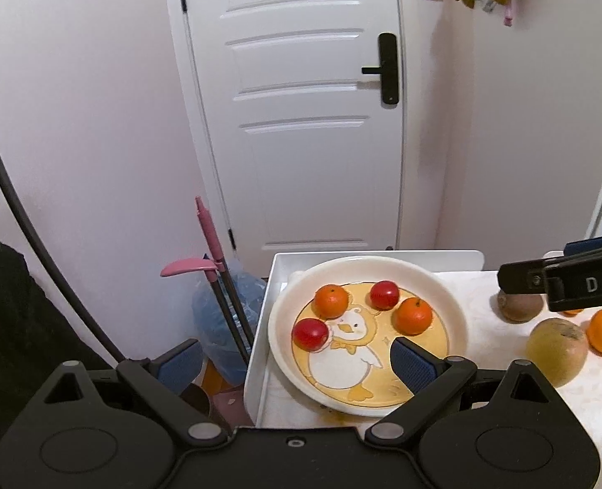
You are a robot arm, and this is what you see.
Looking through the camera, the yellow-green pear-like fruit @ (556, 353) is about 19.3 cm away.
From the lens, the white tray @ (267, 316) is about 30.4 cm away.
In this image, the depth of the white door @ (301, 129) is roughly 111.2 cm.
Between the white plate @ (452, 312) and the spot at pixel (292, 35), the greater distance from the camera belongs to the spot at pixel (292, 35).
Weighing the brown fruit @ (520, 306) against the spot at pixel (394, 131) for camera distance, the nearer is the brown fruit @ (520, 306).
